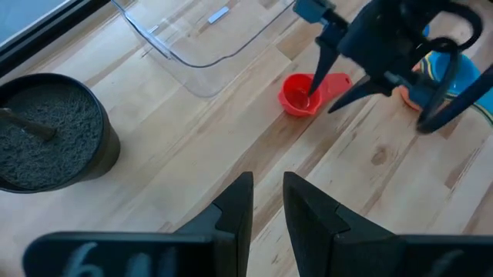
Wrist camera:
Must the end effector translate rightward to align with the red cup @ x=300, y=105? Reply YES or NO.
YES.
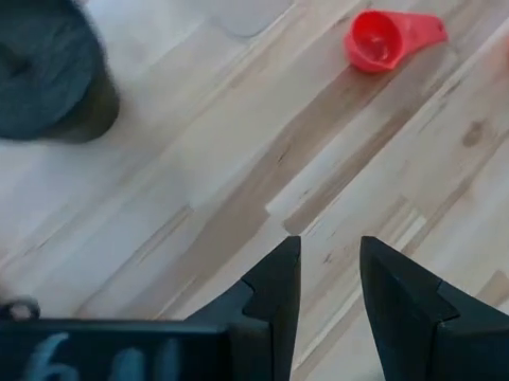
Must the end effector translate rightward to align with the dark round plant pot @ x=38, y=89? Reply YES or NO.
NO.
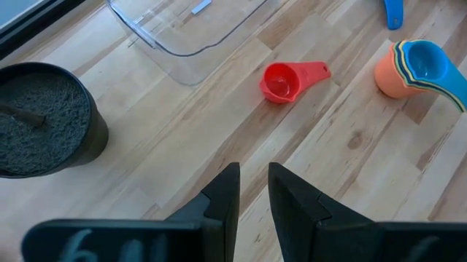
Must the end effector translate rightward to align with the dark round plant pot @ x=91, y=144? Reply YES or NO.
NO.
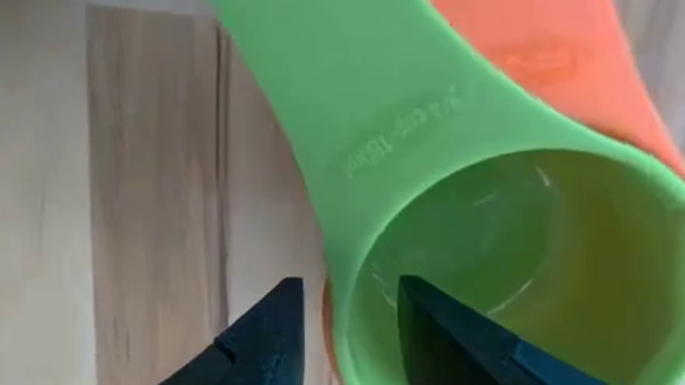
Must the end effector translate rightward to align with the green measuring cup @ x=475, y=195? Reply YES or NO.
YES.
